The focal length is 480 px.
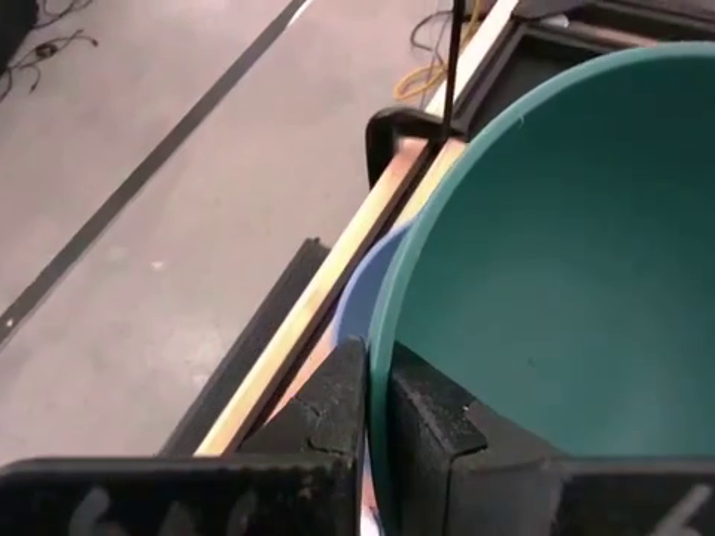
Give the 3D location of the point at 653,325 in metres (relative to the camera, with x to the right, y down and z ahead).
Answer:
(0.087, 0.017, 0.147)

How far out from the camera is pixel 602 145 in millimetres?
126

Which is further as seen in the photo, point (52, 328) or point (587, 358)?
point (52, 328)

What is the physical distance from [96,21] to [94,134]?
0.633m

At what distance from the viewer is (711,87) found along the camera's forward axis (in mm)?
117

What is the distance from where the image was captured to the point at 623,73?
0.361 ft

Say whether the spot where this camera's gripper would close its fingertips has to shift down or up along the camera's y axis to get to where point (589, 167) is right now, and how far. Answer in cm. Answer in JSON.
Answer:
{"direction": "up", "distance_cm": 4.6}

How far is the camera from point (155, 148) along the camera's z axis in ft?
5.149

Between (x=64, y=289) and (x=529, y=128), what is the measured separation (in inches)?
60.70

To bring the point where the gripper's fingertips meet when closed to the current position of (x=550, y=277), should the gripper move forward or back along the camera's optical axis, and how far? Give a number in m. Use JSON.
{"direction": "forward", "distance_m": 0.030}

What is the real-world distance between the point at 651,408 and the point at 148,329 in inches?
51.47

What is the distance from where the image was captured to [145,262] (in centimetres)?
136.8

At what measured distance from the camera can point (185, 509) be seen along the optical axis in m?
0.035

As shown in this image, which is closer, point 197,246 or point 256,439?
point 256,439

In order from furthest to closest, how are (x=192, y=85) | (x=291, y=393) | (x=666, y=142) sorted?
1. (x=192, y=85)
2. (x=291, y=393)
3. (x=666, y=142)

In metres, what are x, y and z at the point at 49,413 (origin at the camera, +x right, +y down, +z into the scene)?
(-0.804, 0.379, 1.196)

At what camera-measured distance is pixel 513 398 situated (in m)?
0.140

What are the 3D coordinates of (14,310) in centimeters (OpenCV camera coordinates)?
(-101.7, 12.5, 135.2)

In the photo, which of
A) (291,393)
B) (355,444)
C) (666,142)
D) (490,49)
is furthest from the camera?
(490,49)

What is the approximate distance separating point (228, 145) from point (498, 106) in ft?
4.148

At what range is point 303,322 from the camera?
33.6 centimetres

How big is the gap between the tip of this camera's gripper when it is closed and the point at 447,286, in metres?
0.029

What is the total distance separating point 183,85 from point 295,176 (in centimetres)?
63.4

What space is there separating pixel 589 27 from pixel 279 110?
4.144 ft

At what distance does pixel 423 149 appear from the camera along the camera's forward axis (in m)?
0.387

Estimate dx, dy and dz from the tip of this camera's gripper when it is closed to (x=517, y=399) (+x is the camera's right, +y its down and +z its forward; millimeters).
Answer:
(43, 18, 31)

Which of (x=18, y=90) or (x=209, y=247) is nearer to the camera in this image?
(x=209, y=247)
